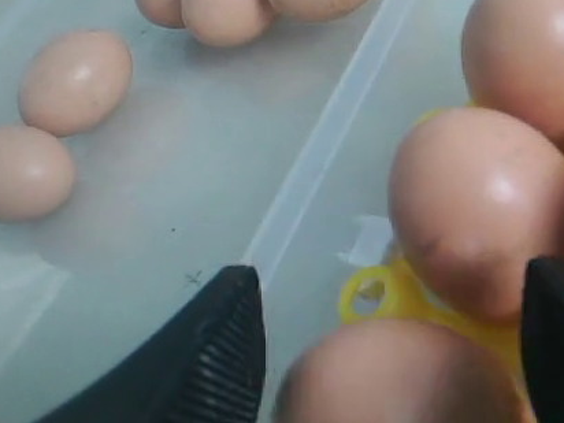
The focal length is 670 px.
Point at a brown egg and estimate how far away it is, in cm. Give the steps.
Location: (486, 197)
Edge pixels: (409, 262), (562, 156)
Size in pixels = √((562 − 409)² + (262 − 156)²) = 186 px
Actual size ≈ 3.8 cm
Depth = focal length × actual size / size in pixels = 670 × 3.8 / 186 = 13.7 cm
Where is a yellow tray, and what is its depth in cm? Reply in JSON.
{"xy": [389, 286], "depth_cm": 15.3}
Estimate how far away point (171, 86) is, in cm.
33.6
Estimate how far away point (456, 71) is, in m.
0.257
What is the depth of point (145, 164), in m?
0.304
